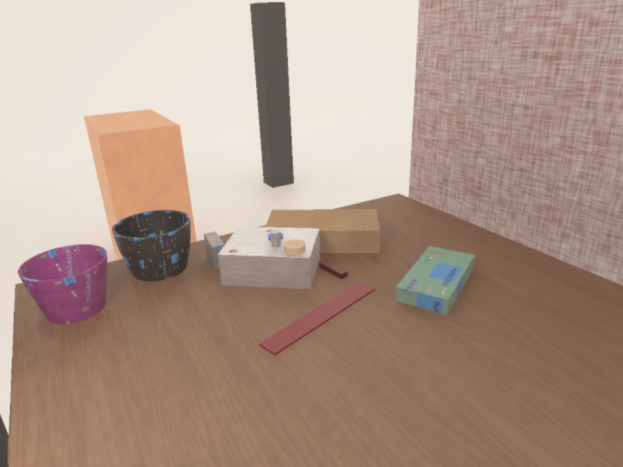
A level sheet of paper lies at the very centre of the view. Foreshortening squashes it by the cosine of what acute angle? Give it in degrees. Roughly 66 degrees
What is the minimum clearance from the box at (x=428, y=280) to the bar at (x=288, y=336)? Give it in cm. Roughly 4 centimeters
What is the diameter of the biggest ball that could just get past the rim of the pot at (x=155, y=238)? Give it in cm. Roughly 13 centimeters
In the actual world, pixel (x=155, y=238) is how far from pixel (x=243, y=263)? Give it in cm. Roughly 15 centimeters
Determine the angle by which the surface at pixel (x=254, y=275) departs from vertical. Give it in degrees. Roughly 0 degrees
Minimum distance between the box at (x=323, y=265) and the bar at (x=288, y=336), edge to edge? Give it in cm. Roughly 3 centimeters
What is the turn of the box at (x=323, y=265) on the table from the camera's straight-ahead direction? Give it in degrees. Roughly 38 degrees
